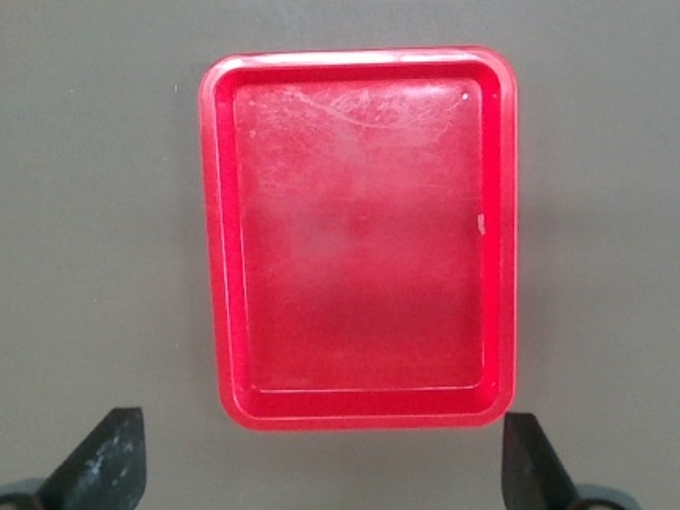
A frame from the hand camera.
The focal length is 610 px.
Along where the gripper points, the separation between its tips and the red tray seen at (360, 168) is 15.4 inches.
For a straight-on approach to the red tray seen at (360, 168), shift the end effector 0.2 inches to the right and 1.8 inches up.
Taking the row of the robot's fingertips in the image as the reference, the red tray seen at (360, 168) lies above it.
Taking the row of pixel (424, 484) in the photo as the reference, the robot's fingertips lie above it.
